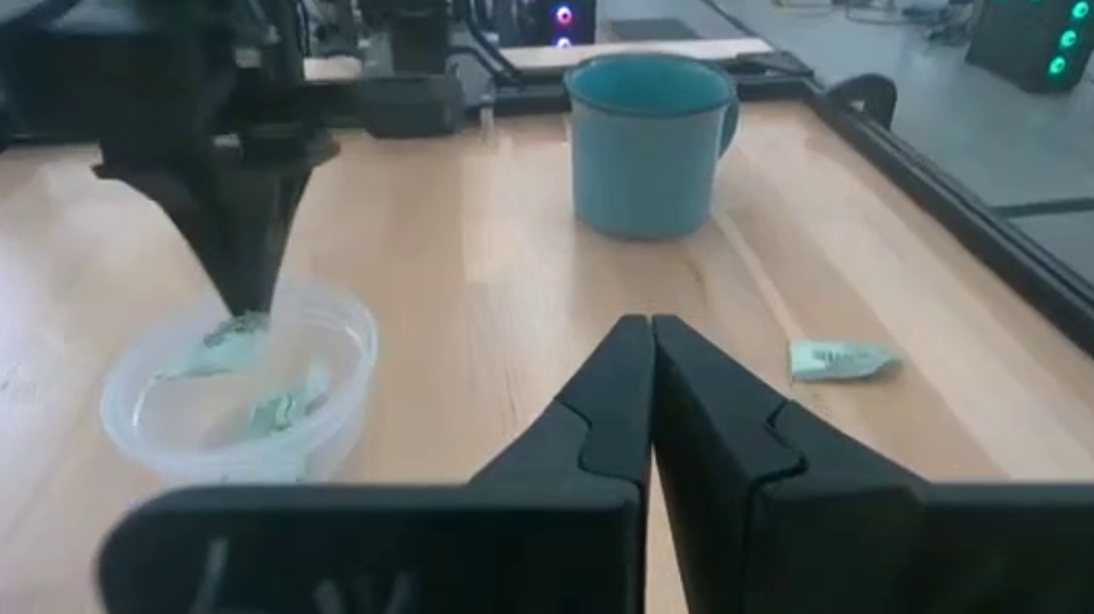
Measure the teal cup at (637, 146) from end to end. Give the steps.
Physical span ≈ 10.3 cm
Edges: (571, 146), (726, 146)
Span in pixels = 726 − 571 = 155 px
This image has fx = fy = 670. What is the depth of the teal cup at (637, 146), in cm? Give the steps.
Depth = focal length × physical span ÷ span in pixels = 670 × 10.3 ÷ 155 = 44.5 cm
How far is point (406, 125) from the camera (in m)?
0.253
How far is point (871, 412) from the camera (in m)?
0.333
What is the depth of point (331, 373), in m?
0.334
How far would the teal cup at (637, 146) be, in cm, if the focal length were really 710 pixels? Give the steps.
Depth = focal length × physical span ÷ span in pixels = 710 × 10.3 ÷ 155 = 47.2 cm
